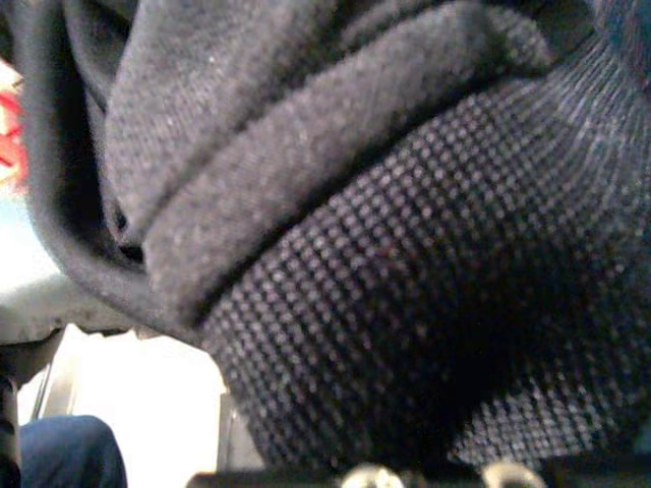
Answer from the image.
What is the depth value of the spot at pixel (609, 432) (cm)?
6.8 cm.
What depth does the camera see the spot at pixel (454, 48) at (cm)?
6.7 cm.
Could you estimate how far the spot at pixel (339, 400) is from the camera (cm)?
6.8 cm.
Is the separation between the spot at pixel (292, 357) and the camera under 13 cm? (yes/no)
Yes.
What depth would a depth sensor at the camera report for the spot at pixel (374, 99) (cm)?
6.8 cm.
